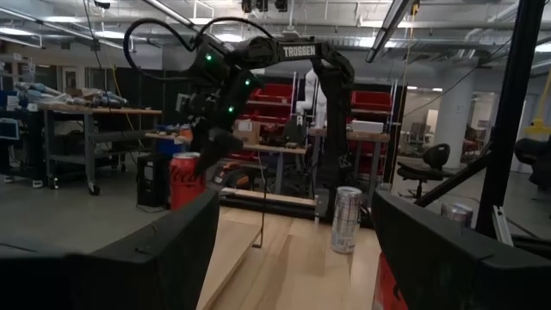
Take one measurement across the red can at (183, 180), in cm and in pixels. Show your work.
Actual size ≈ 6.2 cm
Edges: (171, 181), (205, 180)
Size in pixels = sqrt((205 - 171)^2 + (181 - 180)^2) = 34 px
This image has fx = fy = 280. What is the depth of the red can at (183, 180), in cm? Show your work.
Depth = focal length * actual size / size in pixels = 280 * 6.2 / 34 = 51.1 cm
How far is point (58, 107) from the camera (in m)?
3.430
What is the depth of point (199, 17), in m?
4.579
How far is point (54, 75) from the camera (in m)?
4.292
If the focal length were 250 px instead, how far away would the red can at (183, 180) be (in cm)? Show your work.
Depth = focal length * actual size / size in pixels = 250 * 6.2 / 34 = 45.6 cm
